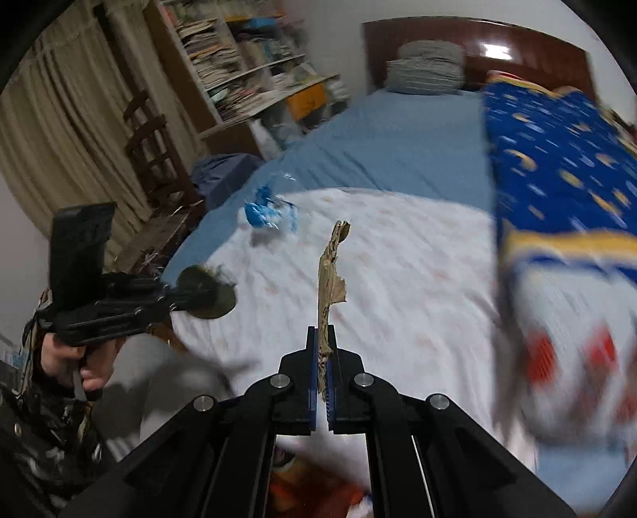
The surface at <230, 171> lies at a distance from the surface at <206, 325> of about 93.3 centimeters.
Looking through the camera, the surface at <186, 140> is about 123.9 centimeters away.
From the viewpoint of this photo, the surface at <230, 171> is 109.8 centimeters away.
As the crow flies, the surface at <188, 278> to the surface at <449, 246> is 42.7 centimeters.
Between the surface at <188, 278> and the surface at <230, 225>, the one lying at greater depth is the surface at <230, 225>.
